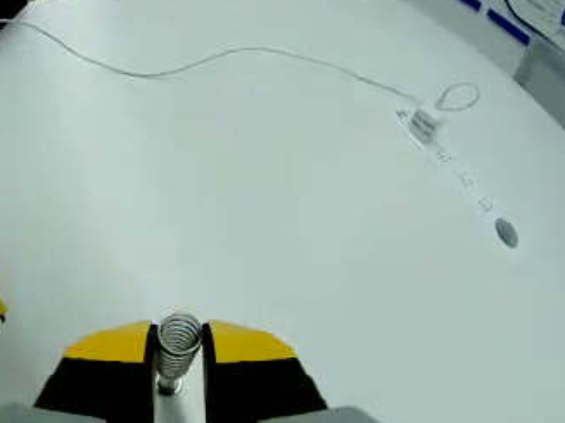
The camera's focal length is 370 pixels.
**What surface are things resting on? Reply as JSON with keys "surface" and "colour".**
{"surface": "smooth tabletop", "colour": "white"}

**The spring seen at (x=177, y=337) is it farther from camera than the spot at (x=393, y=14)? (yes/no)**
No.

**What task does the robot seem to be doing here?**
It seems to be picking up or placing a small metal spring.

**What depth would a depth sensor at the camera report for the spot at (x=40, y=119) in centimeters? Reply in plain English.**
The spot at (x=40, y=119) appears at a camera distance of 29.2 centimeters.

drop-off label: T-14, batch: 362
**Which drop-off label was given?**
The drop-off label is T-14.

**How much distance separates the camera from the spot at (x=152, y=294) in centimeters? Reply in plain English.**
The distance from the camera to the spot at (x=152, y=294) comes out to 23.0 centimeters.

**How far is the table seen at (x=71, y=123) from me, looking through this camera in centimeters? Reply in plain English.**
The table seen at (x=71, y=123) sits 30.2 centimeters from the camera.

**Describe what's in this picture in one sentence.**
A black and yellow gripper holds a coiled metal spring over a white surface, with a thin wire and a pale, labelled strip lying further back.

